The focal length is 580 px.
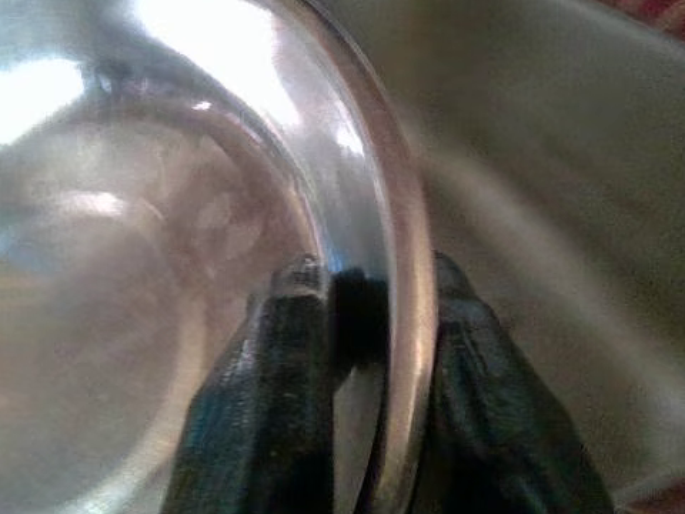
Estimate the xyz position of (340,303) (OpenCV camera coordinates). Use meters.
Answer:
(0.000, 0.007, 0.087)

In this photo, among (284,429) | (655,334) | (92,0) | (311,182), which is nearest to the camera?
(284,429)

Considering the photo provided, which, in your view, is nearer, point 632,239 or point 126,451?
point 126,451

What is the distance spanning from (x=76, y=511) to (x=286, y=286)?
75 millimetres

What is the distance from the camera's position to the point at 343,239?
9.7 centimetres

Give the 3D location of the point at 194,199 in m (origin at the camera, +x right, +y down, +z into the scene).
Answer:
(-0.035, -0.014, 0.132)

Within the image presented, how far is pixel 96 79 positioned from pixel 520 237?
0.889 feet

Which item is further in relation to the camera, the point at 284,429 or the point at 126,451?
the point at 126,451

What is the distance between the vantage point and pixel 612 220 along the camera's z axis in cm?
29.5

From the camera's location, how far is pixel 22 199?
151 millimetres

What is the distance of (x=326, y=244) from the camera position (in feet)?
0.340

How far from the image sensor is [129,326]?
127mm

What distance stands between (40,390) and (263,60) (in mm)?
89

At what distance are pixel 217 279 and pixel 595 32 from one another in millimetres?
225

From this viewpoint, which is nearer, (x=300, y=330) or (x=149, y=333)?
(x=300, y=330)

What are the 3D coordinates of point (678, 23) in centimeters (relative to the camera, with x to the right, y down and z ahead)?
(13.6, -9.5, 23.6)

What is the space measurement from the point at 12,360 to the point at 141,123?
66 mm

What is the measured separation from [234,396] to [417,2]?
0.327 m

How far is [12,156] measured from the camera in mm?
153

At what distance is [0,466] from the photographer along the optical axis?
120mm

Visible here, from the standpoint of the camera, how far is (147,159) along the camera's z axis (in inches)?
5.55

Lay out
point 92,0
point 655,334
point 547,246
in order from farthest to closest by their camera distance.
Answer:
point 547,246 > point 655,334 > point 92,0

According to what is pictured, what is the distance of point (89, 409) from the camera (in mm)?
121
